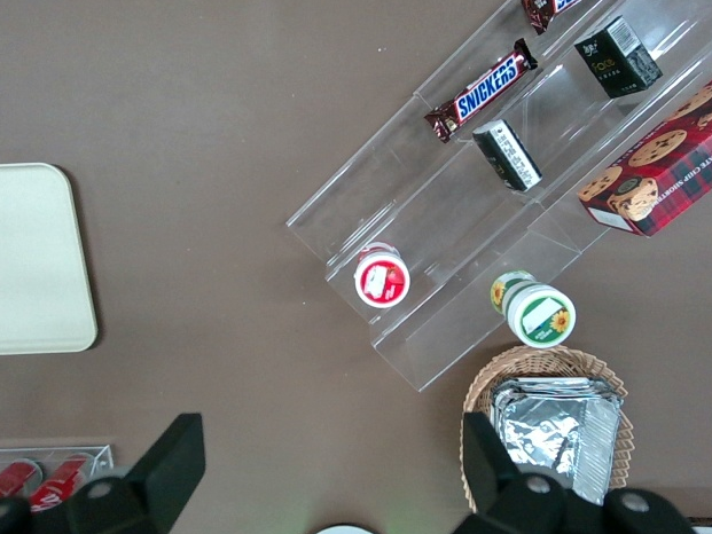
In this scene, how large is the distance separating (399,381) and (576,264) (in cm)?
28.4

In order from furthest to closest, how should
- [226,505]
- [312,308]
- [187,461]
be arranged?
[226,505] → [312,308] → [187,461]

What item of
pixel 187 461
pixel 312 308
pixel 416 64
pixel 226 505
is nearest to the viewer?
pixel 187 461

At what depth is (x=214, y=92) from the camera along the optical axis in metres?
0.547

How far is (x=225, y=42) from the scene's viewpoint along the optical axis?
53.3cm

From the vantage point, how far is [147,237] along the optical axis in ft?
1.942

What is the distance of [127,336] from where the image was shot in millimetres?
627

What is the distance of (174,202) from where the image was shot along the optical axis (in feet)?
1.903

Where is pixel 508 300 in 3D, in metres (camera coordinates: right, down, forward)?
(0.136, 0.030, 0.404)

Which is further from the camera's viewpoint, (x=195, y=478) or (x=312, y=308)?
(x=312, y=308)

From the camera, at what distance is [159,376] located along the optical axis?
0.642 meters

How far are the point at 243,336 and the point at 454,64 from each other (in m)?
0.439

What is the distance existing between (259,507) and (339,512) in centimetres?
12.0

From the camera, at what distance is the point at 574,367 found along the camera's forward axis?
0.594 m

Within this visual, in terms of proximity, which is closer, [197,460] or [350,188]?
[197,460]

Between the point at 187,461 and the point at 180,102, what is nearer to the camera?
the point at 187,461

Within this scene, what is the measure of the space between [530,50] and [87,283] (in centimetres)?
60.5

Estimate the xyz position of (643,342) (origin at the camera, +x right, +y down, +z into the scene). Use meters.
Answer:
(0.396, 0.103, 0.624)

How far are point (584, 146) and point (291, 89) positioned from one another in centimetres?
36.0

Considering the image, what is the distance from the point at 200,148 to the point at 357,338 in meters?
0.317

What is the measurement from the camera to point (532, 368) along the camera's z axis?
23.86 inches

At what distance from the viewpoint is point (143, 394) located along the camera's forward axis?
649mm

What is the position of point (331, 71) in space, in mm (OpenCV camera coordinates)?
(-29, -233, 540)
